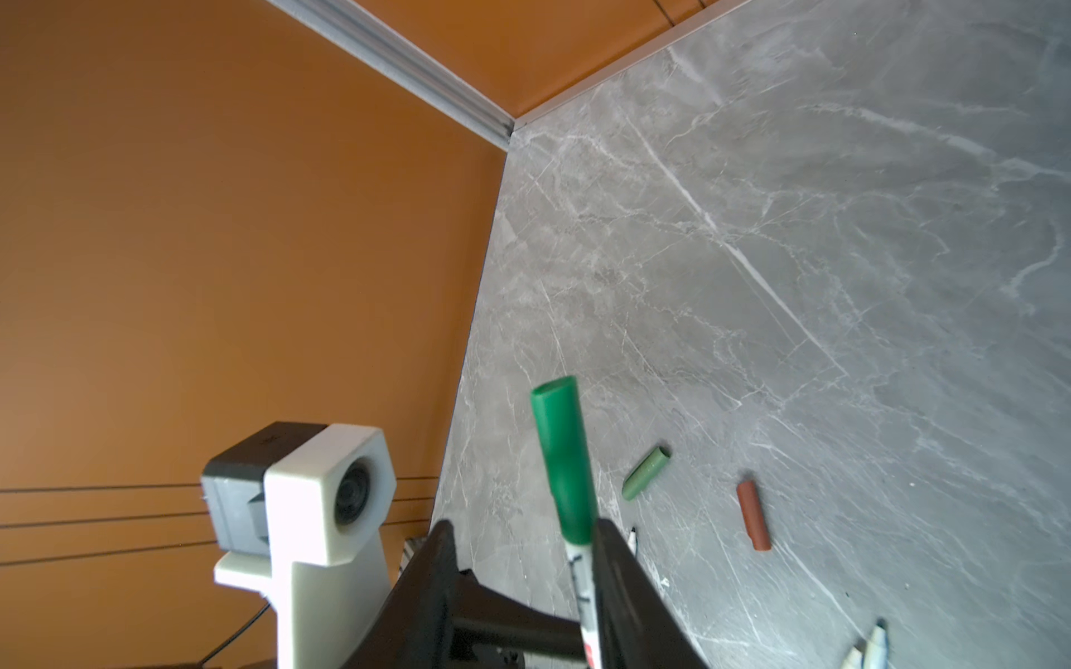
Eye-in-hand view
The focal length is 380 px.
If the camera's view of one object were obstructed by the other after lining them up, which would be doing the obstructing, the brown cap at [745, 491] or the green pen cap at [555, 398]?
the green pen cap

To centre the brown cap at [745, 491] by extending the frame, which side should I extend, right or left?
right

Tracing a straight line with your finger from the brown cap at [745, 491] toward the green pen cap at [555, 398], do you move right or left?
left

